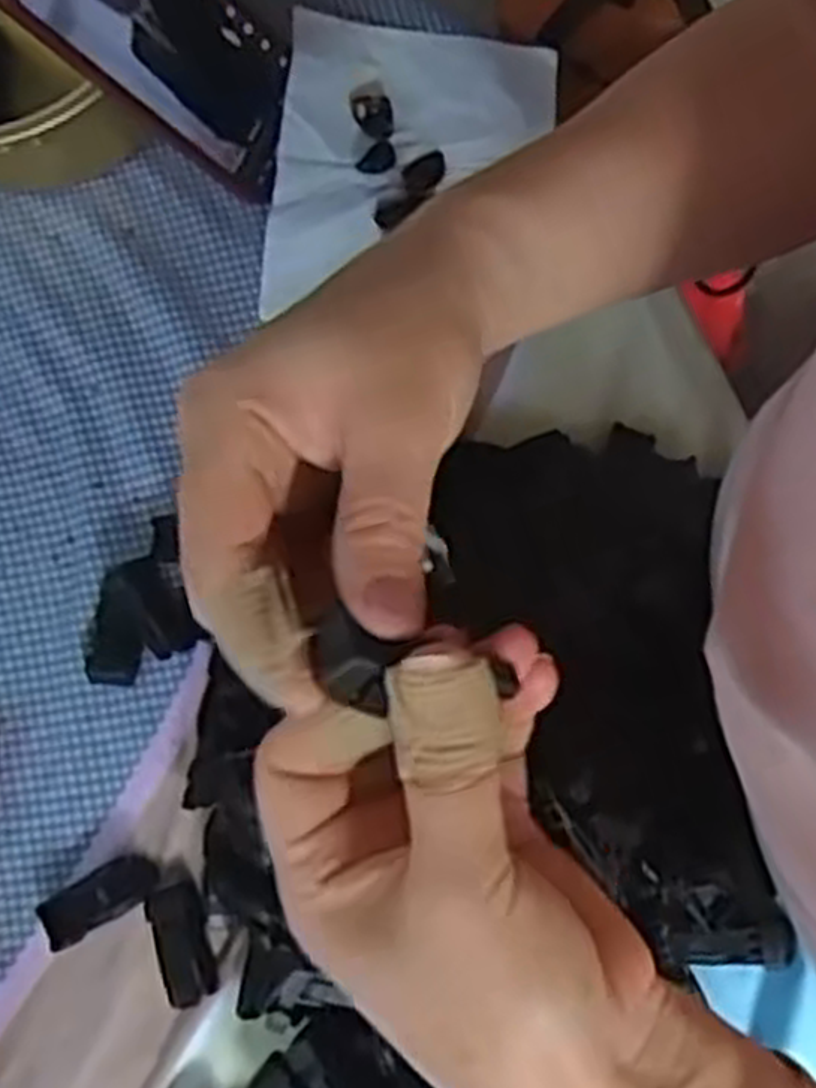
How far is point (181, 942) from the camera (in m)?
0.48
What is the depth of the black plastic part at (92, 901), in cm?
49.1
